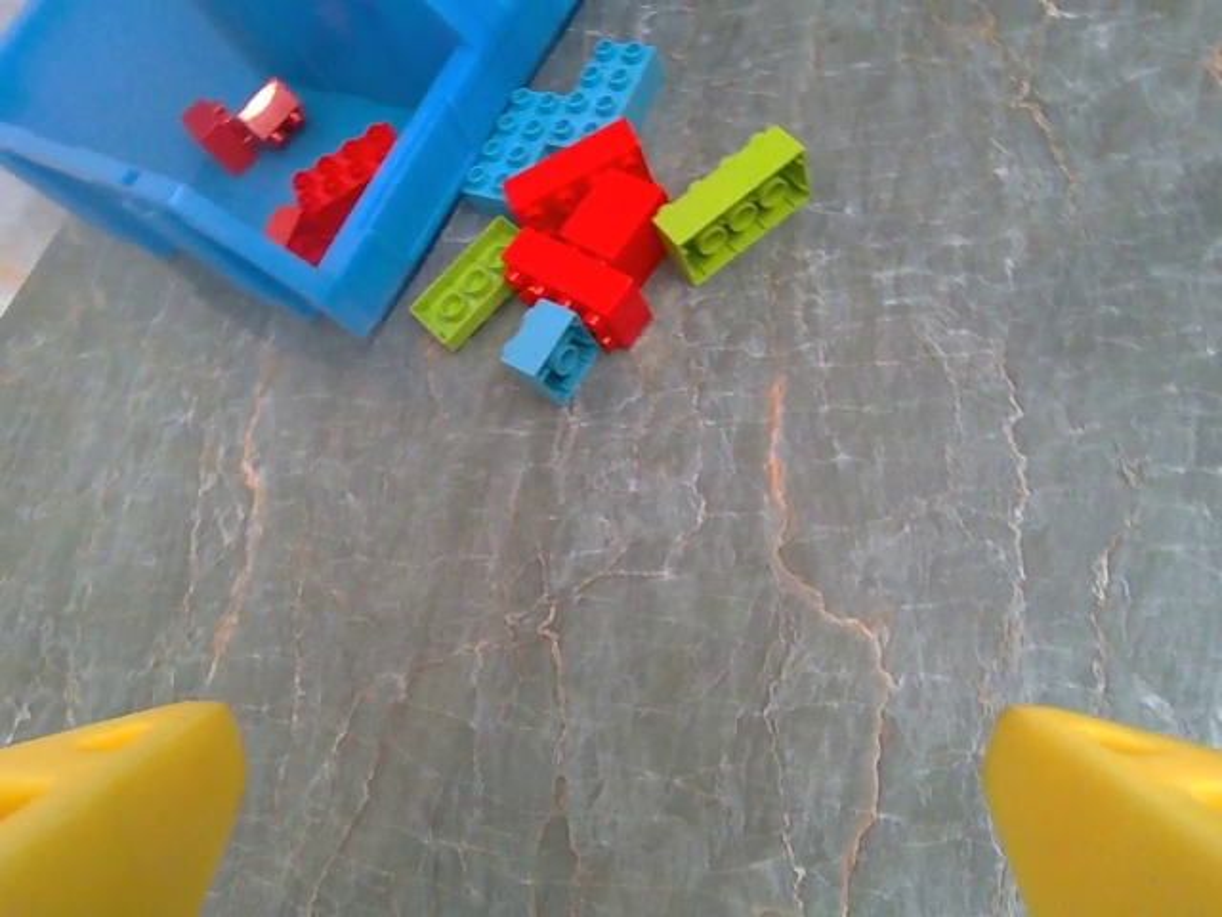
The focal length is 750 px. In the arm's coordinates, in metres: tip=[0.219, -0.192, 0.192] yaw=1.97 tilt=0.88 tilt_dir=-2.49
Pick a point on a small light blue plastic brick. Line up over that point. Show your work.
Small light blue plastic brick: at (554, 352)
Going straight down, the gripper lands at: (776, 756)
Gap right in the image ≈ -0.074 m
Gap up in the image ≈ 0.157 m
Image right, in the arm's axes = (cos(yaw), sin(yaw)) = (cos(1.97), sin(1.97)) = (-0.389, 0.921)
Image up, in the arm's axes = (-sin(yaw), cos(yaw)) = (-0.921, -0.389)
Move = gap right · image right + gap up · image up = -0.074 · (-0.389, 0.921) + 0.157 · (-0.921, -0.389) = (-0.116, -0.129) m
New position = tip + move = (0.219, -0.192) + (-0.116, -0.129) = (0.103, -0.321) m
Length of the move = √((-0.116)² + (-0.129)²) = 0.173 m
Already lined up (within 0.02 m)? 0.173 ≥ 0.02, so no
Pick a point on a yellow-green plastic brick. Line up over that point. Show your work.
Yellow-green plastic brick: at (728, 211)
Going straight down, the gripper lands at: (776, 756)
Gap right in the image ≈ 0.002 m
Gap up in the image ≈ 0.209 m
Image right, in the arm's axes = (cos(yaw), sin(yaw)) = (cos(1.97), sin(1.97)) = (-0.389, 0.921)
Image up, in the arm's axes = (-sin(yaw), cos(yaw)) = (-0.921, -0.389)
Move = gap right · image right + gap up · image up = 0.002 · (-0.389, 0.921) + 0.209 · (-0.921, -0.389) = (-0.193, -0.079) m
New position = tip + move = (0.219, -0.192) + (-0.193, -0.079) = (0.026, -0.271) m
Length of the move = √((-0.193)² + (-0.079)²) = 0.209 m
Already lined up (within 0.02 m)? 0.209 ≥ 0.02, so no
